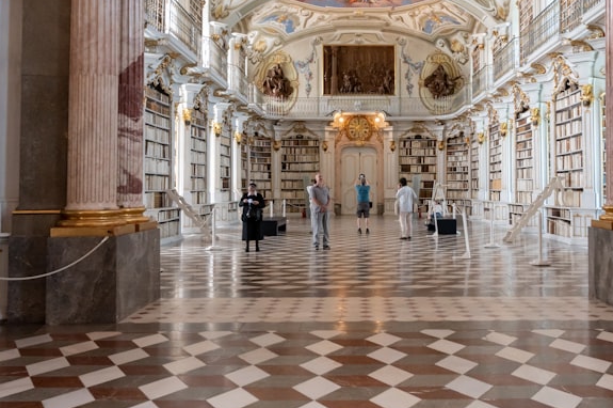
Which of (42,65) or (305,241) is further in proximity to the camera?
(305,241)

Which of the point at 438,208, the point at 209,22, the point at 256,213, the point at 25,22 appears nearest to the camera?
the point at 25,22

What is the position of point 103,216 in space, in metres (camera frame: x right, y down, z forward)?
(-1.74, 0.09, 5.65)

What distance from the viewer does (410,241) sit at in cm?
1305

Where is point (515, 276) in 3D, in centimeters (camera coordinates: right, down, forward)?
(271, 93, 792)

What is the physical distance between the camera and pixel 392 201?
2593cm

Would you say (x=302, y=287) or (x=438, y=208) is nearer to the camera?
(x=302, y=287)

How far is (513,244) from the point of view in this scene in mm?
12319

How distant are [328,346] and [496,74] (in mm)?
16077

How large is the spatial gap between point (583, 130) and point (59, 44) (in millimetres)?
9583

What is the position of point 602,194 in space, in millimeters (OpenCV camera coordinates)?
(5513, -159, 11105)

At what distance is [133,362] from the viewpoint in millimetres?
4402

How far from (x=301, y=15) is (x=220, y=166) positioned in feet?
27.2

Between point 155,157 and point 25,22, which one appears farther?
point 155,157

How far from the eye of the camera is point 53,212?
5.80m

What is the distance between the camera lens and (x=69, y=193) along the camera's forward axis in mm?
5691

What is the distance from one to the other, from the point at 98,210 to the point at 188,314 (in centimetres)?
122

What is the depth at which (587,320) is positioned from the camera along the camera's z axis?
17.1ft

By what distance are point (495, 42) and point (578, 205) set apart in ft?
30.0

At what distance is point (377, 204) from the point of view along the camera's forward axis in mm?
25978

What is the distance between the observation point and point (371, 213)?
25924 mm

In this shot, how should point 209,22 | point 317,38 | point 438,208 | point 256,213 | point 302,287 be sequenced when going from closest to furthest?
point 302,287
point 256,213
point 438,208
point 209,22
point 317,38

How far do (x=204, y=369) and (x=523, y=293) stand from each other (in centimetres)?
386
